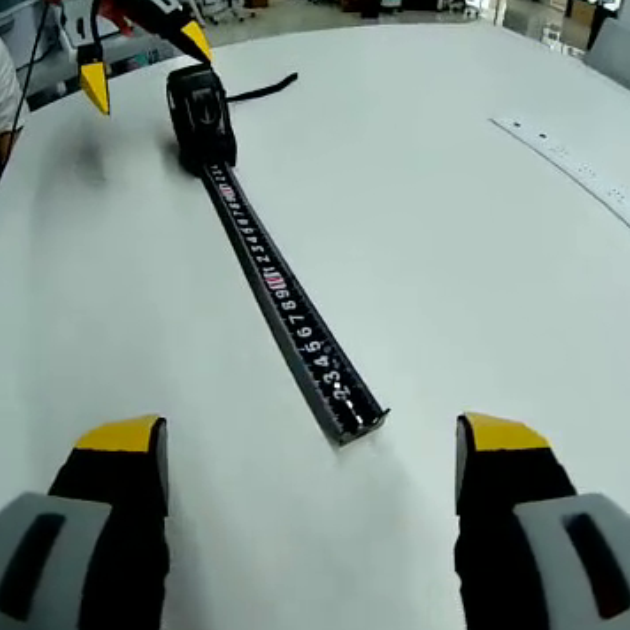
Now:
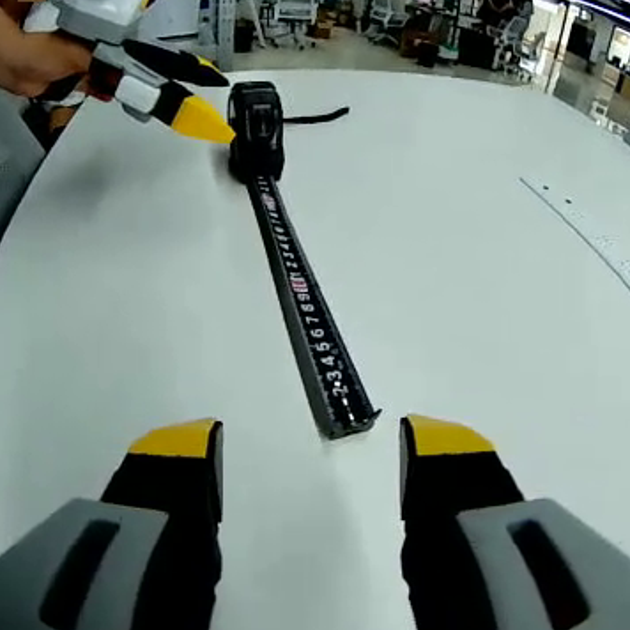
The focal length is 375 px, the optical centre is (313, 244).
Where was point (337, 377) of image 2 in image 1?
[335, 378]
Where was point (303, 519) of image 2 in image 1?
[328, 533]
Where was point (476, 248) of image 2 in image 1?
[457, 202]
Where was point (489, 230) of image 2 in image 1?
[467, 181]
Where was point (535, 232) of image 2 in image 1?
[515, 175]
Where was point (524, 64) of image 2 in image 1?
[470, 1]
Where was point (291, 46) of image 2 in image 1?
[230, 21]
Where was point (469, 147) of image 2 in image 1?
[430, 94]
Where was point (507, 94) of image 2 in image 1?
[459, 34]
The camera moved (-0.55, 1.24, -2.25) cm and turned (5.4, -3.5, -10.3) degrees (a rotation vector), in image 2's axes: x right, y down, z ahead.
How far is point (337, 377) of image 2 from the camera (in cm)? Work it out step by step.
Same point in image 1: (335, 378)
Lens distortion: too large to triangulate
Depth ≈ 19.1 cm
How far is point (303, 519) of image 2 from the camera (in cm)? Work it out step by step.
Same point in image 1: (328, 533)
Lens distortion: too large to triangulate
Depth ≈ 14.0 cm
